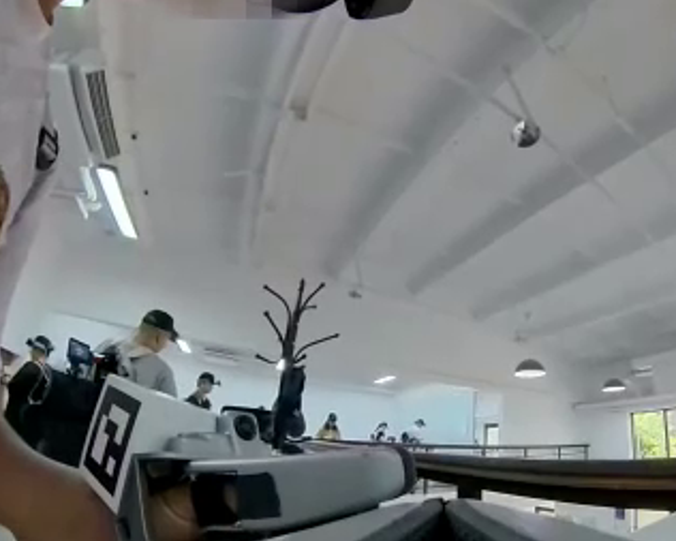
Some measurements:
**Question:** Along the camera's depth axis, how much farther is the surface at [358, 308] than the surface at [597, 178]? Report lengths in meters. Just the number.
**Answer:** 3.12

**Question:** need distance the surface at [383, 289] to the surface at [227, 157]
Report lengths in meters. Just the number.
**Answer:** 3.47

**Question:** What's the 3D distance the surface at [386, 78] to the surface at [433, 276]? Report lengths in meters. Just the number.
**Answer:** 3.35

